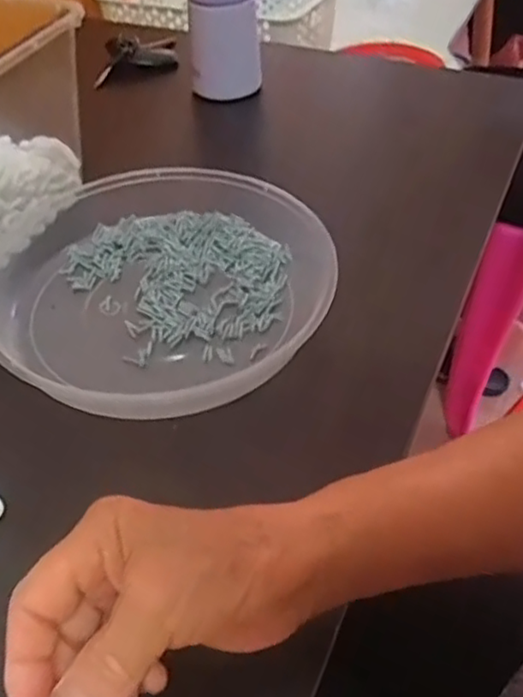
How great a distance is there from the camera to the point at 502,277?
1.203 meters

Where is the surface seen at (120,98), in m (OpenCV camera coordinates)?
(-0.158, -0.278, 0.754)

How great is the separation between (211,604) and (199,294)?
0.284 m

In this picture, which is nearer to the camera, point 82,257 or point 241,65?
point 82,257

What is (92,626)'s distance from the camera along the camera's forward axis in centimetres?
26.4

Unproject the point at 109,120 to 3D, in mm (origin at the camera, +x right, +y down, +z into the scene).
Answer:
(-172, -257, 763)

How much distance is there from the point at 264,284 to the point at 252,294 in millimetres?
12

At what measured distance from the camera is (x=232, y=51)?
2.276ft

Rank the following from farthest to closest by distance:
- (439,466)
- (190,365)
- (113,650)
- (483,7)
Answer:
(483,7), (190,365), (439,466), (113,650)

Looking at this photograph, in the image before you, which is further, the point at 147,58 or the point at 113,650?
the point at 147,58

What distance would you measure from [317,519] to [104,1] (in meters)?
0.937

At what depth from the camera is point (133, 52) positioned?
77.0 cm

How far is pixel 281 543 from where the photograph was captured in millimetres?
240

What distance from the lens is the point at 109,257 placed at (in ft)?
1.683

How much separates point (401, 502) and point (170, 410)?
0.166m

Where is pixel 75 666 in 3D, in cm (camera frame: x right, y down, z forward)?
(-6.6, 11.4, 23.4)

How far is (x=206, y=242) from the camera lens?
20.44 inches

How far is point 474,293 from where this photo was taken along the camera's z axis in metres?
1.254

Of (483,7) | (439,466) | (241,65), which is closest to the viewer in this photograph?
(439,466)

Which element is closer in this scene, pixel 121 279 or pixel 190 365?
pixel 190 365

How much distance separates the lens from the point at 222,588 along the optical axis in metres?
0.229

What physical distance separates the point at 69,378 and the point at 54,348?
0.106ft

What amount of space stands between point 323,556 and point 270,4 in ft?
3.199
